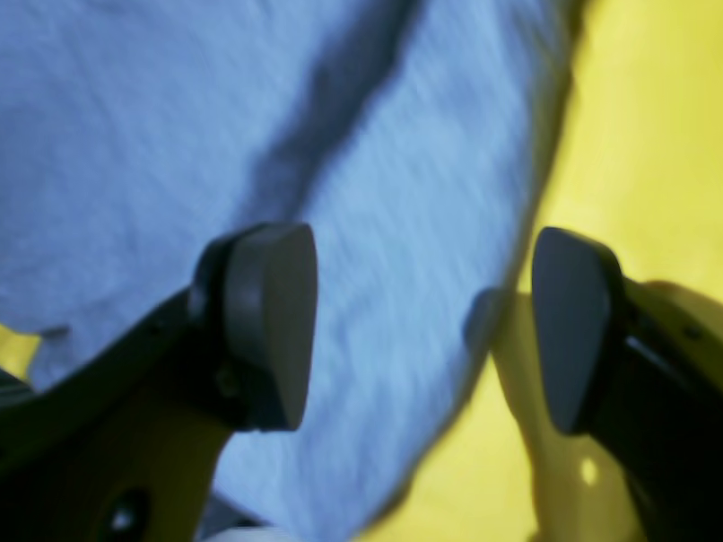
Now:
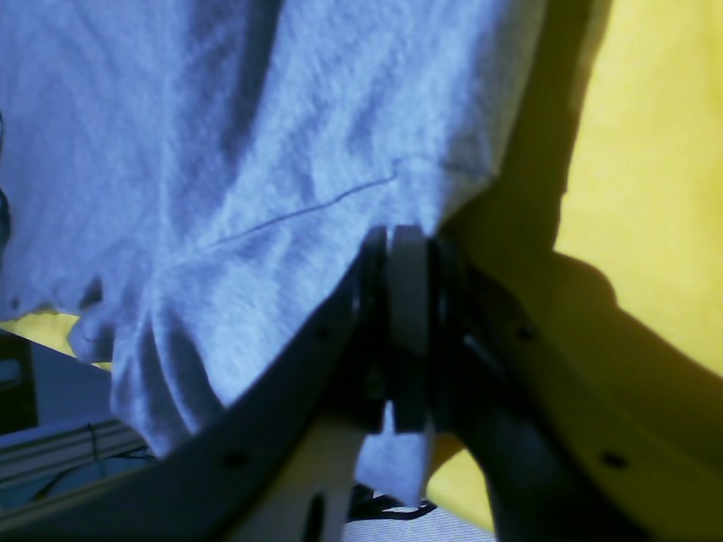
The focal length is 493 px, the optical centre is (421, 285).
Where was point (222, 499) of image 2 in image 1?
on the gripper
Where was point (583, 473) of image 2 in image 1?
on the gripper
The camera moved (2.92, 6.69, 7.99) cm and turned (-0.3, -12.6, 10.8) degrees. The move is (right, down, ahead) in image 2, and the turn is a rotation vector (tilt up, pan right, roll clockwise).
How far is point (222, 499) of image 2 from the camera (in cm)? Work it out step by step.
Match in image 1: it moves with the camera, so can't triangulate
Depth by eye ≈ 5.3 cm
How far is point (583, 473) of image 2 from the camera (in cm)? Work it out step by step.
Match in image 1: it moves with the camera, so can't triangulate
Depth by eye ≈ 5.8 cm
